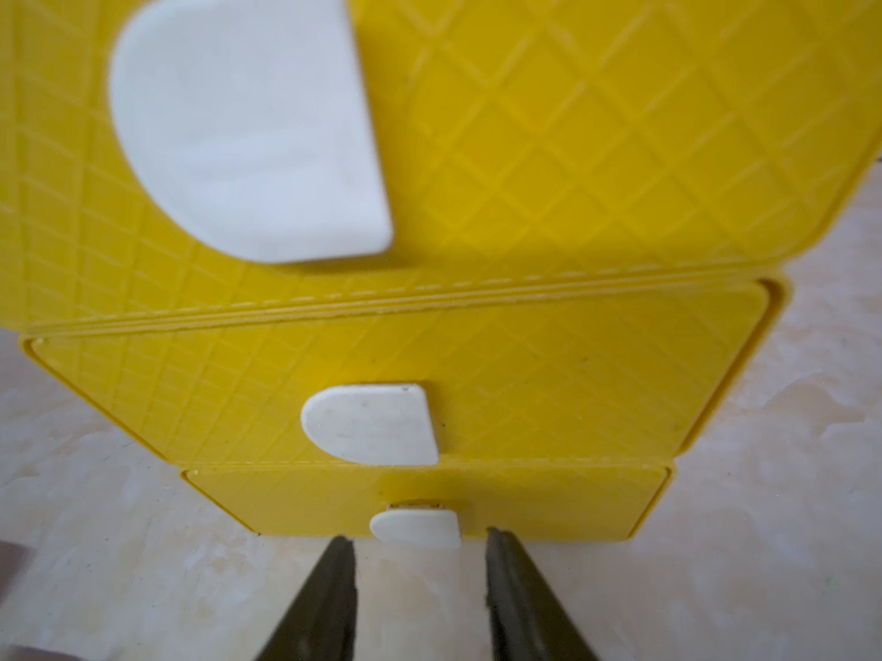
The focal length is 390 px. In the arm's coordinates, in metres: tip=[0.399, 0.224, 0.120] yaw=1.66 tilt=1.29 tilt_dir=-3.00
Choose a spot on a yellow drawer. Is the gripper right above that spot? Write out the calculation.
Yellow drawer: pixel (555, 504)
Where the gripper would land: (467, 651)
Gap right in the picture ≈ 0.042 m
Gap up in the picture ≈ 0.034 m
Picture right, in the arm's axes = (cos(yaw), sin(yaw)) = (cos(1.66), sin(1.66)) = (-0.089, 0.996)
Picture up, in the arm's axes = (-sin(yaw), cos(yaw)) = (-0.996, -0.089)
Move = gap right · picture right + gap up · picture up = 0.042 · (-0.089, 0.996) + 0.034 · (-0.996, -0.089) = (-0.038, 0.039) m
Goal = tip + move = (0.399, 0.224) + (-0.038, 0.039) = (0.361, 0.263) m
Distance to move = √((-0.038)² + 0.039²) = 0.054 m
Lined up (within 0.02 m)? 0.054 ≥ 0.02, so no
